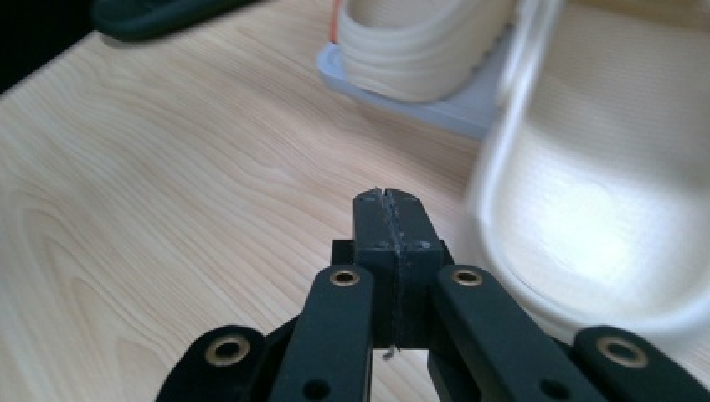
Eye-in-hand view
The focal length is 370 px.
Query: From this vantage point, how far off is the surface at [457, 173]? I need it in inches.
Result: 8.2 in or so.
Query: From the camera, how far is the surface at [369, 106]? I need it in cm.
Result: 24.8 cm.
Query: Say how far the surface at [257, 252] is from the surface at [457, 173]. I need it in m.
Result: They're about 0.123 m apart.
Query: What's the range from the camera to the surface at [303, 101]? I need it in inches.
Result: It's about 10.4 in away.
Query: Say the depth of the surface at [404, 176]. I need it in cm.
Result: The camera is 21.3 cm from the surface at [404, 176].
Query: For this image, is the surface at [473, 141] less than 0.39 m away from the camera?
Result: Yes.
